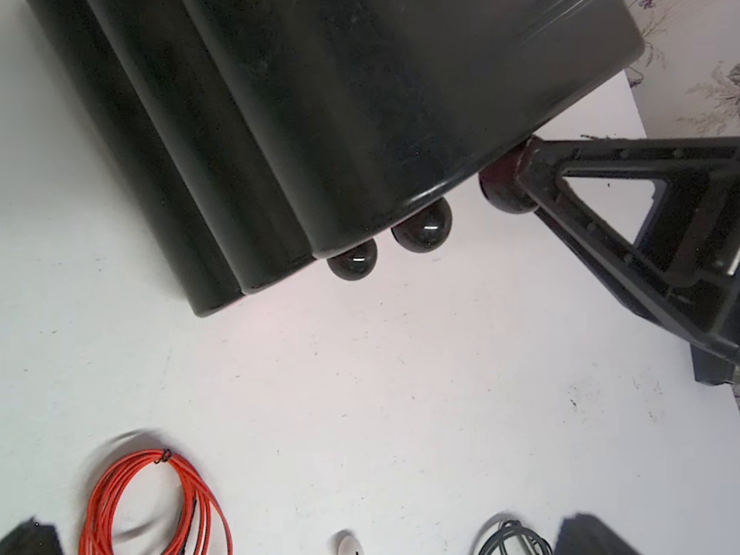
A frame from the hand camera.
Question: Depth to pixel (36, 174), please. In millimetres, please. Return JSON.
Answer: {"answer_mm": 242}

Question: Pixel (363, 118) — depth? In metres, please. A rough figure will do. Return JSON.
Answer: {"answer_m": 0.14}

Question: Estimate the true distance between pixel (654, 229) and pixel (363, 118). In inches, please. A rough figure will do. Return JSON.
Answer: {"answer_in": 4}

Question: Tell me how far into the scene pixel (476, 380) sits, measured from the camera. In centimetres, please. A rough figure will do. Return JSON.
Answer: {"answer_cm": 40}

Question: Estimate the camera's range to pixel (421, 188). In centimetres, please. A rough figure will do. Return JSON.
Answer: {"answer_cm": 15}

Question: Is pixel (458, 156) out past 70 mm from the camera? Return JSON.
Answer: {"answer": true}

